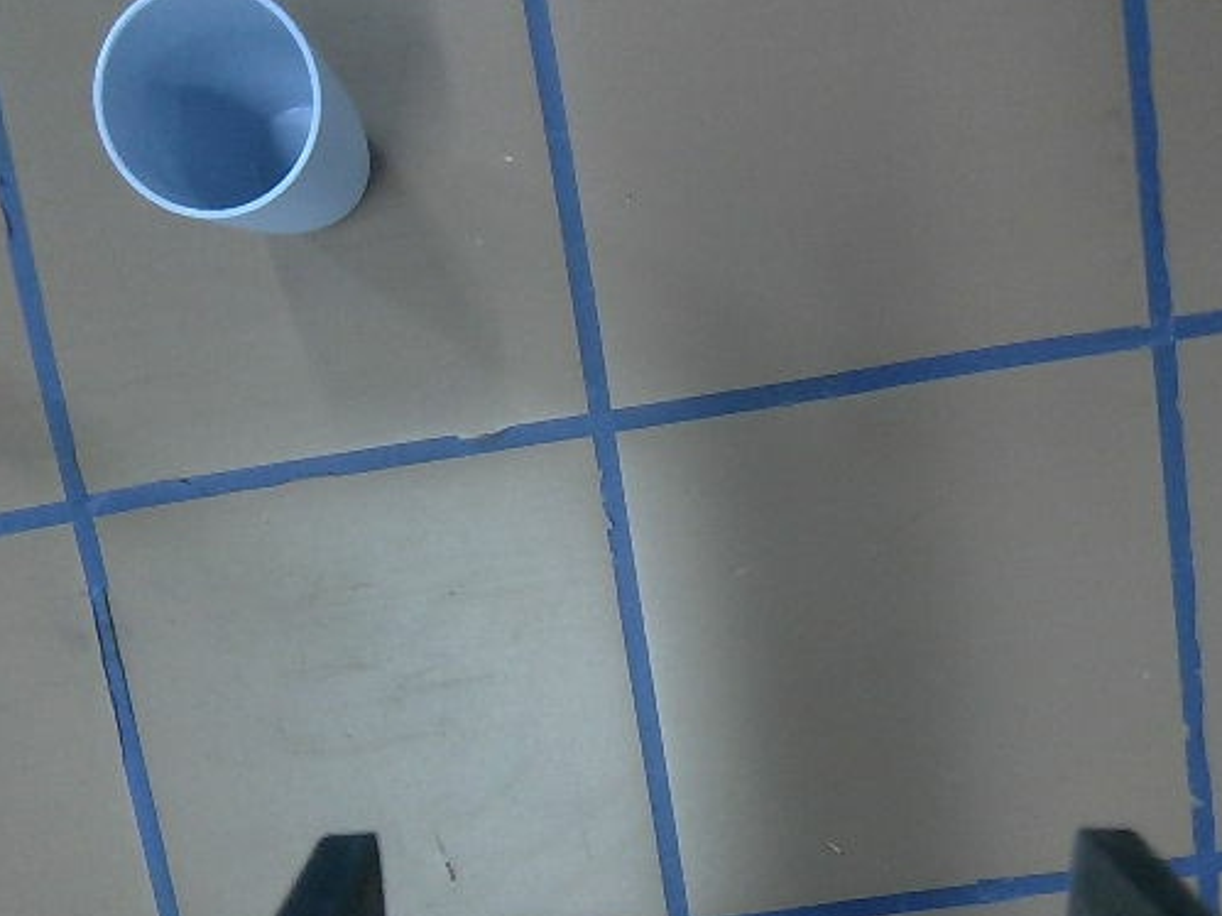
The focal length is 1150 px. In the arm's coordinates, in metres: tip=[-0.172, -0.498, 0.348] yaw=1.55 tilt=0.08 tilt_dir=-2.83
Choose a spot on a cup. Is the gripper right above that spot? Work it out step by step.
Cup: pixel (221, 116)
Spot straight below the gripper: (709, 562)
Gap right in the picture ≈ -0.193 m
Gap up in the picture ≈ 0.187 m
Picture right, in the arm's axes = (cos(yaw), sin(yaw)) = (cos(1.55), sin(1.55)) = (0.021, 1.000)
Picture up, in the arm's axes = (-sin(yaw), cos(yaw)) = (-1.000, 0.021)
Move = gap right * picture right + gap up * picture up = -0.193 * (0.021, 1.000) + 0.187 * (-1.000, 0.021) = (-0.191, -0.189) m
Target = tip + move = (-0.172, -0.498) + (-0.191, -0.189) = (-0.363, -0.687) m
Length of the move = sqrt((-0.191)^2 + (-0.189)^2) = 0.269 m
Lined up (within 0.02 m)? 0.269 >= 0.02, so no
